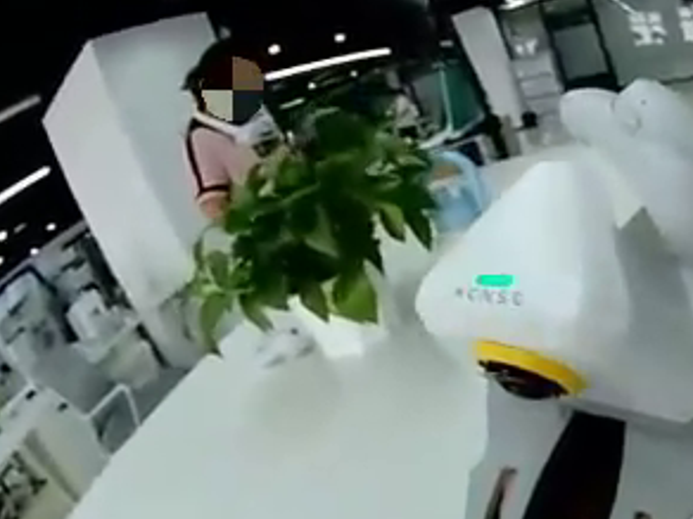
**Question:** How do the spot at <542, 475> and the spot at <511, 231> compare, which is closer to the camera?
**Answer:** The spot at <511, 231>

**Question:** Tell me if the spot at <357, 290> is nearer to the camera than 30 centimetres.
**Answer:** No

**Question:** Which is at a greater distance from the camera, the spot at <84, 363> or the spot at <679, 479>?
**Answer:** The spot at <84, 363>

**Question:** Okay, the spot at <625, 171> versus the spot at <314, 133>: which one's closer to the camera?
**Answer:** The spot at <625, 171>

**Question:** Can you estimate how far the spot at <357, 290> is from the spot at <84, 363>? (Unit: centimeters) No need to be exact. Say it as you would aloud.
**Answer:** Two hundred twenty-eight centimetres

